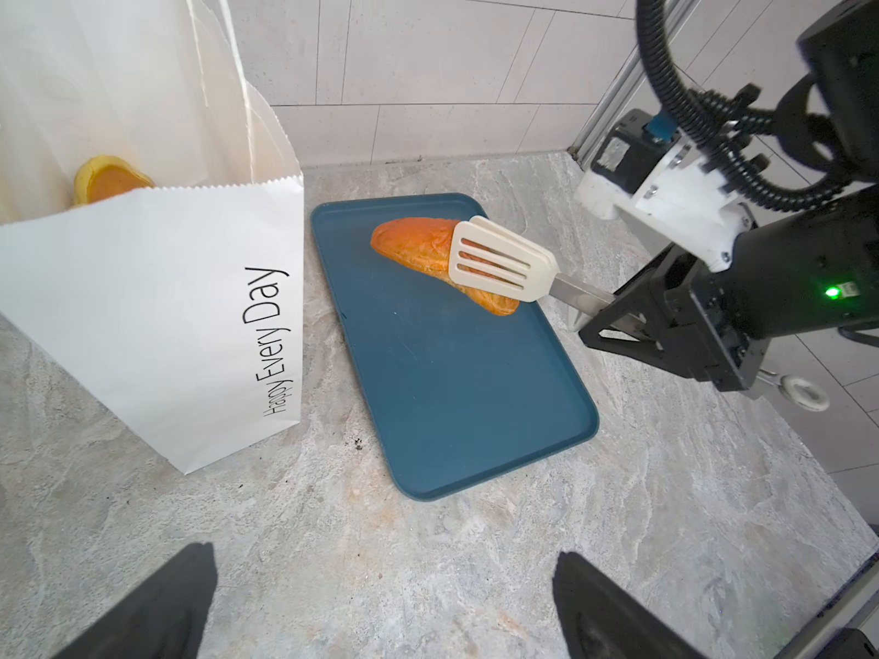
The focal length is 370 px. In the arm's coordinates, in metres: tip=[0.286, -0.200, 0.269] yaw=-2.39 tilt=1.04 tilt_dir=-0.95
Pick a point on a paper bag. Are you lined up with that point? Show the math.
Paper bag: at (149, 319)
Where the gripper would land if lowered straight down: (316, 587)
Offset right in the image ≈ -0.095 m
Offset up in the image ≈ 0.092 m
Image right, in the arm's axes = (cos(yaw), sin(yaw)) = (cos(-2.39), sin(-2.39)) = (-0.731, -0.683)
Image up, in the arm's axes = (-sin(yaw), cos(yaw)) = (0.683, -0.731)
Move = offset right × image right + offset up × image up = -0.095 × (-0.731, -0.683) + 0.092 × (0.683, -0.731) = (0.132, -0.002) m
Target = tip + move = (0.286, -0.200) + (0.132, -0.002) = (0.418, -0.202) m
Length of the move = √(0.132² + (-0.002)²) = 0.132 m
Lined up (within 0.02 m)? 0.132 ≥ 0.02, so no
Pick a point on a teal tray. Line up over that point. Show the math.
Teal tray: at (476, 399)
Where the gripper would land if lowered straight down: (316, 587)
Offset right in the image ≈ 0.166 m
Offset up in the image ≈ 0.170 m
Image right, in the arm's axes = (cos(yaw), sin(yaw)) = (cos(-2.39), sin(-2.39)) = (-0.731, -0.683)
Image up, in the arm's axes = (-sin(yaw), cos(yaw)) = (0.683, -0.731)
Move = offset right × image right + offset up × image up = 0.166 × (-0.731, -0.683) + 0.170 × (0.683, -0.731) = (-0.005, -0.238) m
Target = tip + move = (0.286, -0.200) + (-0.005, -0.238) = (0.281, -0.438) m
Length of the move = √((-0.005)² + (-0.238)²) = 0.238 m
Lined up before the move (within 0.02 m)? 0.238 ≥ 0.02, so no
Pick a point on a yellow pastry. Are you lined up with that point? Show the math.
Yellow pastry: at (108, 179)
Where the gripper would land if lowered straight down: (316, 587)
Offset right in the image ≈ -0.182 m
Offset up in the image ≈ 0.237 m
Image right, in the arm's axes = (cos(yaw), sin(yaw)) = (cos(-2.39), sin(-2.39)) = (-0.731, -0.683)
Image up, in the arm's axes = (-sin(yaw), cos(yaw)) = (0.683, -0.731)
Move = offset right × image right + offset up × image up = -0.182 × (-0.731, -0.683) + 0.237 × (0.683, -0.731) = (0.295, -0.049) m
Target = tip + move = (0.286, -0.200) + (0.295, -0.049) = (0.581, -0.249) m
Length of the move = √(0.295² + (-0.049)²) = 0.299 m
Lined up (within 0.02 m)? 0.299 ≥ 0.02, so no
